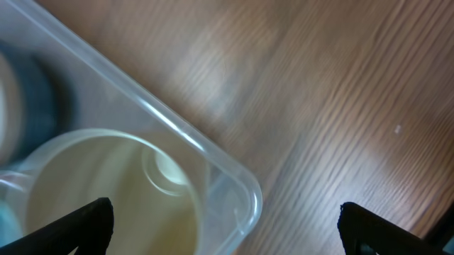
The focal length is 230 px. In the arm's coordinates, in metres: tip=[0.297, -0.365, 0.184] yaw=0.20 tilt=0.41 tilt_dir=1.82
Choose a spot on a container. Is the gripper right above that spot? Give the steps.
Container: pixel (112, 105)
Spot straight below the gripper: (229, 148)
Offset right in the image ~ -0.145 m
Offset up in the image ~ 0.052 m
Image right, in the arm's axes = (cos(yaw), sin(yaw)) = (cos(0.20), sin(0.20)) = (0.980, 0.199)
Image up, in the arm's axes = (-sin(yaw), cos(yaw)) = (-0.199, 0.980)
Move = offset right * image right + offset up * image up = -0.145 * (0.980, 0.199) + 0.052 * (-0.199, 0.980) = (-0.152, 0.022) m
Goal = tip + move = (0.297, -0.365) + (-0.152, 0.022) = (0.145, -0.343) m
Distance to move = sqrt((-0.152)**2 + 0.022**2) = 0.154 m
Lined up (within 0.02 m)? 0.154 >= 0.02, so no
